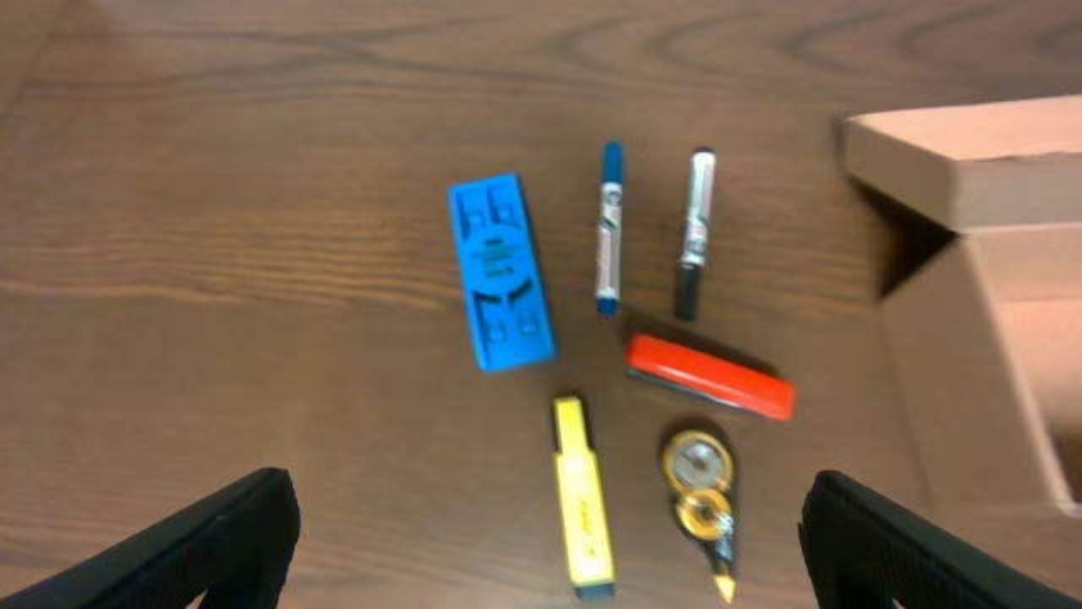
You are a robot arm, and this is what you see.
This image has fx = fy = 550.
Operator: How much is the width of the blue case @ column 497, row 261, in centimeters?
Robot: 5.1 centimeters
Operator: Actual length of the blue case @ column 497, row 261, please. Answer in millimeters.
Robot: 142 millimeters
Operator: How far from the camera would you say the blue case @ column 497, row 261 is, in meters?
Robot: 0.382 meters
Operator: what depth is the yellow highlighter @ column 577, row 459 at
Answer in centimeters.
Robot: 34.0 centimeters
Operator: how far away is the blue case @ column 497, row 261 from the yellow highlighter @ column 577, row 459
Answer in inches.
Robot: 5.6 inches
